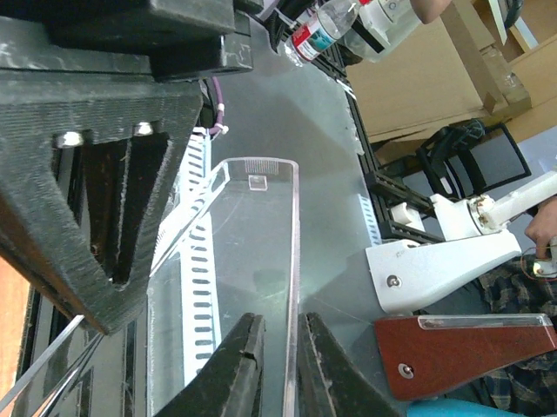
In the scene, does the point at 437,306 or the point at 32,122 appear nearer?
the point at 32,122

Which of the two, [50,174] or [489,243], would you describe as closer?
[50,174]

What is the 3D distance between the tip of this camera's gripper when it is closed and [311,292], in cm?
34.7

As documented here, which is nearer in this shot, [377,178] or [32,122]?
[32,122]

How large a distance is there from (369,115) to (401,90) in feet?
1.034

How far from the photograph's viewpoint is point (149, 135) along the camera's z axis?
102mm

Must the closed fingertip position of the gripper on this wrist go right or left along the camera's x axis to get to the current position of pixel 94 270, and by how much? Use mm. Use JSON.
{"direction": "left", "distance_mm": 52}

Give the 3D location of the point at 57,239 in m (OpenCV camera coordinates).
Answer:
(-0.052, 0.007, 0.080)

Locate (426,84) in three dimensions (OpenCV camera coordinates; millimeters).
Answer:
(1211, -1007, 2722)

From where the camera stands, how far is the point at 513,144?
2.556 metres

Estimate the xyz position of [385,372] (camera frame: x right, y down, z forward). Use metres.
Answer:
(0.148, 0.218, 0.452)

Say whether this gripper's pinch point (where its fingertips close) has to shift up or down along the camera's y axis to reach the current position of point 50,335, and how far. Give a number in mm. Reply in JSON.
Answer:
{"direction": "down", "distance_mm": 51}

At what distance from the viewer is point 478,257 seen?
1.523 ft

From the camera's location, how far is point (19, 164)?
0.217 feet

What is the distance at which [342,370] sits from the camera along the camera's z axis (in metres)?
0.061

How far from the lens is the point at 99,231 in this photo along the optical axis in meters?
0.109

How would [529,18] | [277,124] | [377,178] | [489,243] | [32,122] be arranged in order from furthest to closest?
1. [529,18]
2. [377,178]
3. [277,124]
4. [489,243]
5. [32,122]

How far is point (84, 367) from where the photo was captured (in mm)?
231

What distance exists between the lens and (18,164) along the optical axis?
6.6cm

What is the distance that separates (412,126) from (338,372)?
9.853ft

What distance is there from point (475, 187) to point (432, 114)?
0.662 metres

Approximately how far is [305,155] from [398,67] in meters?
2.682

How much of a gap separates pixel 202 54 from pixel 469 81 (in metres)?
3.100

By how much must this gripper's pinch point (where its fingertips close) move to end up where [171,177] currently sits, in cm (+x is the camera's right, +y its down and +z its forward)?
(-3.4, -4.5, 1.2)

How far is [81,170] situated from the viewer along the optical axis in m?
0.289

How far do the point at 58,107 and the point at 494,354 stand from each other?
0.472 metres

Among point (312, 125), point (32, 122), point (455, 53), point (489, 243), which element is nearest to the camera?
point (32, 122)
